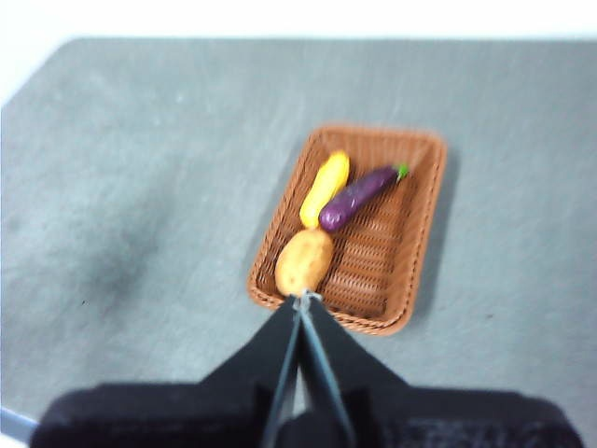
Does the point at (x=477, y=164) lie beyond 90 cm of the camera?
no
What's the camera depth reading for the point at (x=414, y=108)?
67.8 cm
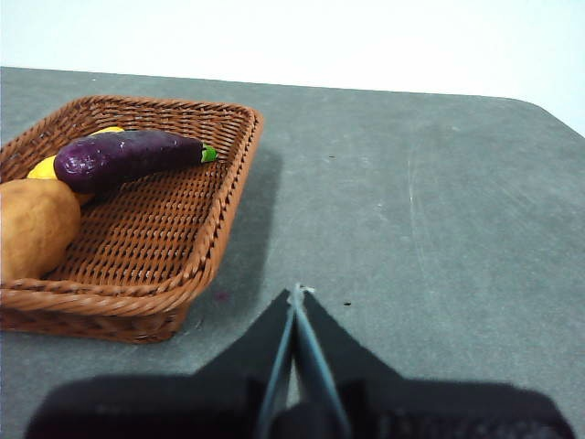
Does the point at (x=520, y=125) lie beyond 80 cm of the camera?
no
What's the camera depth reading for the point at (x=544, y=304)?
29.5 cm
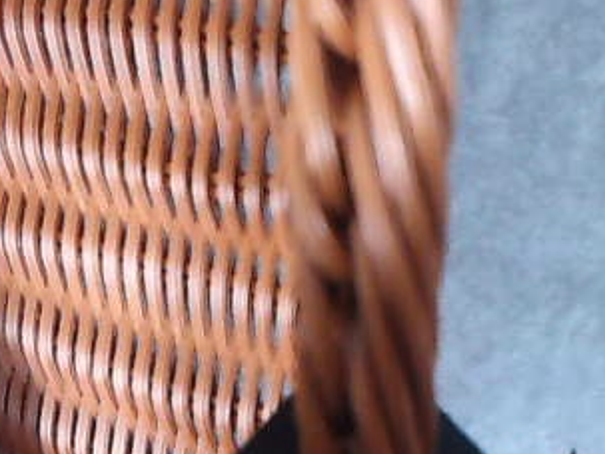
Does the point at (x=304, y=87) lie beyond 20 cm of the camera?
no
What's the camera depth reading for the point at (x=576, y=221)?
22.9 cm
